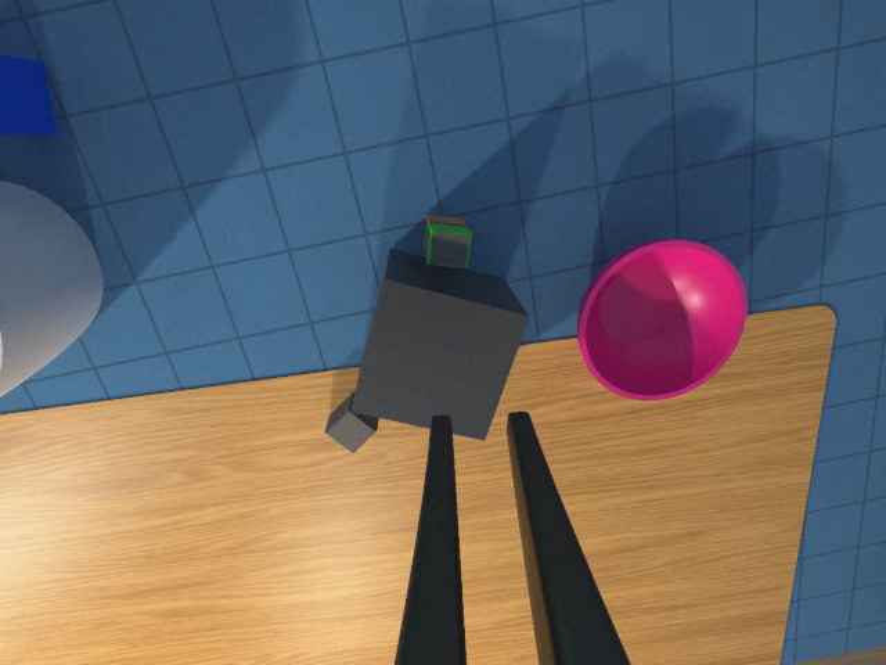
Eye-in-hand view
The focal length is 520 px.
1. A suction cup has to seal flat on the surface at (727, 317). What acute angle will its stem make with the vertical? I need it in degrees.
76
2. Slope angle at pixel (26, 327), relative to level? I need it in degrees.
90
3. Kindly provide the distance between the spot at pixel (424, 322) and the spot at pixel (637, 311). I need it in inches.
5.1
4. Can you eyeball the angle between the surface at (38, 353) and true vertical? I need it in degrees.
2
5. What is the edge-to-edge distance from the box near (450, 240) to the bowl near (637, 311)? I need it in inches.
2.4
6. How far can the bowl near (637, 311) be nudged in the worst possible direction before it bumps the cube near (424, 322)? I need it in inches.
1.3
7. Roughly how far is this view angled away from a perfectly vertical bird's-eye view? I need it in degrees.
21
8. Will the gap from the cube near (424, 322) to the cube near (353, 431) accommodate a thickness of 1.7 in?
No
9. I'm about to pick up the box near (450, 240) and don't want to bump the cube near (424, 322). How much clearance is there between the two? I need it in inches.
0.3
